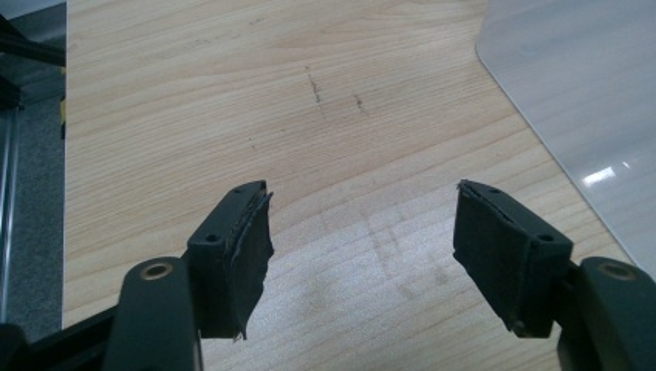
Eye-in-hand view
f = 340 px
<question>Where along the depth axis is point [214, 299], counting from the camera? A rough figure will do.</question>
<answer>It's 3 inches away.</answer>
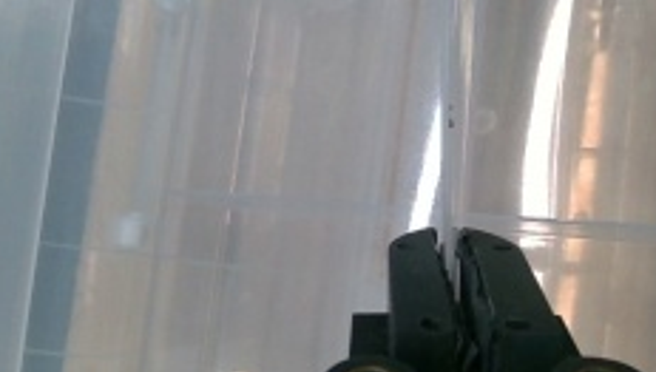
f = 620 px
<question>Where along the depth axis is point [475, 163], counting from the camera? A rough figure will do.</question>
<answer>It's 12 inches away.</answer>
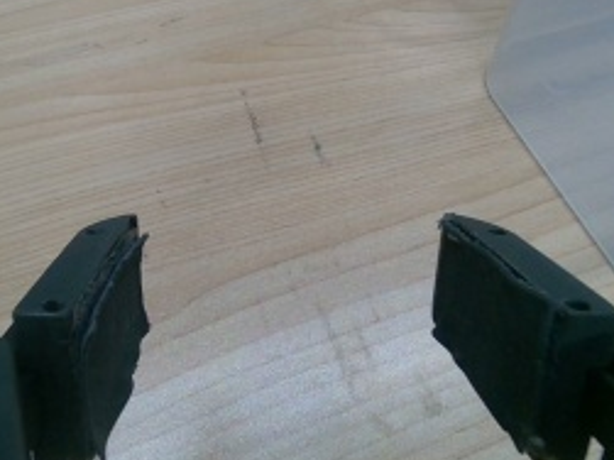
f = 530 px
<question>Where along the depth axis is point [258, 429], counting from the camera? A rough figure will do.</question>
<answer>It's 6 inches away.</answer>
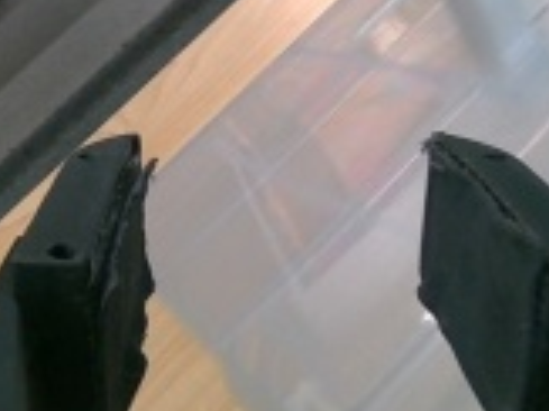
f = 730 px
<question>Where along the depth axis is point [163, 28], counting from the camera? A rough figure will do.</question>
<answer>It's 60 inches away.</answer>
